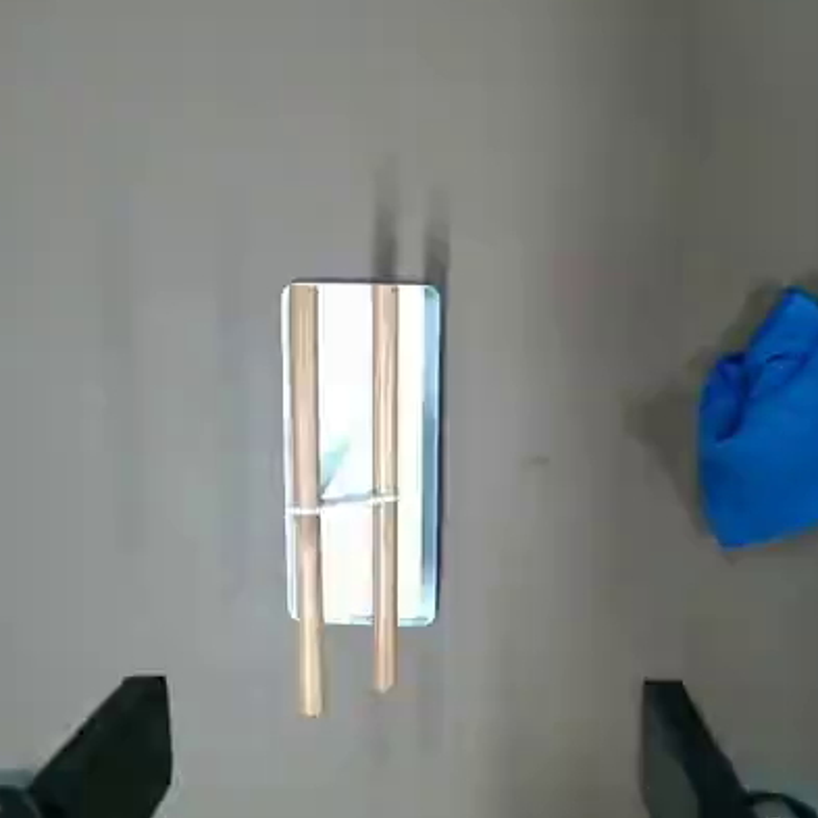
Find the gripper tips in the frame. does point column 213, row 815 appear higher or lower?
lower
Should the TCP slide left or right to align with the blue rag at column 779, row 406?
right
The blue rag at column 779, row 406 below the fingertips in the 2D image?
no
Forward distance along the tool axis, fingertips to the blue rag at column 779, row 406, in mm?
about 374 mm
